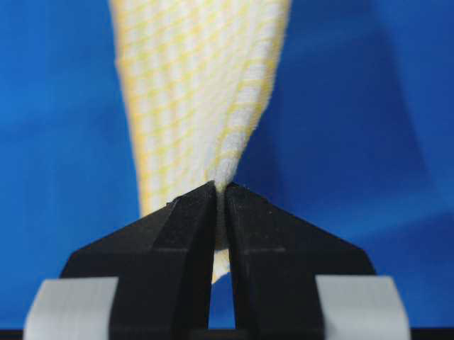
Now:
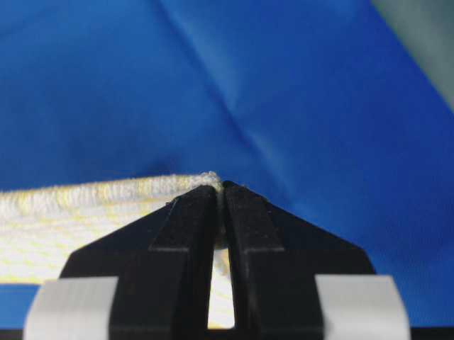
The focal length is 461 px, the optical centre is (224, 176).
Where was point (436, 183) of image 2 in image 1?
out of view
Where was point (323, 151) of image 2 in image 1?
out of view
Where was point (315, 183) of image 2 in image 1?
out of view
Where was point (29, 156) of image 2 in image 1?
out of view
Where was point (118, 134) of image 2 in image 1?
out of view
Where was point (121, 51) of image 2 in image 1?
out of view
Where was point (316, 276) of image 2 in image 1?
on the gripper
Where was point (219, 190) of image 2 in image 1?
on the gripper
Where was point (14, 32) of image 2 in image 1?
out of view
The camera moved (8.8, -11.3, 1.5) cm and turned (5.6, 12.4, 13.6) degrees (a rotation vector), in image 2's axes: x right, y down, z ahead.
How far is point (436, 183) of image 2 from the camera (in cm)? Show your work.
Same point in image 1: out of view, so can't triangulate
Estimated depth ≈ 28.5 cm
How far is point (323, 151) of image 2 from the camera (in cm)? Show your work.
Same point in image 1: out of view, so can't triangulate
Estimated depth ≈ 29.7 cm
